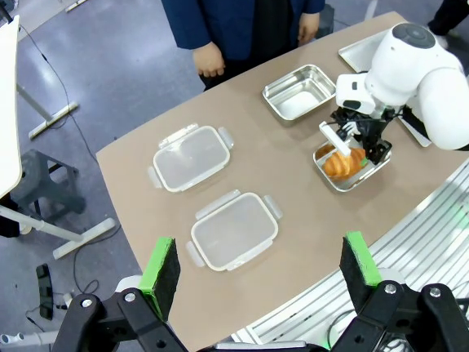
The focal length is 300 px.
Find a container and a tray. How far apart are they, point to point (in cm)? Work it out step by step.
Container: pixel (237, 227), depth ~ 68.5 cm
Tray: pixel (342, 186), depth ~ 71.9 cm
Offset in the image plane ~ 27.6 cm
Depth offset = 71.9 - 68.5 = 3.4 cm
Straight-line distance = sqrt(offset in the image plane**2 + depth offset**2) = sqrt(27.6**2 + 3.4**2) = 27.8 cm
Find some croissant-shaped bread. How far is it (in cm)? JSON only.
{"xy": [340, 167], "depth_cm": 70.3}
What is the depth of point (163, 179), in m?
0.727
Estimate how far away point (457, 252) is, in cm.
76.7
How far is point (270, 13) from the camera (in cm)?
72.4
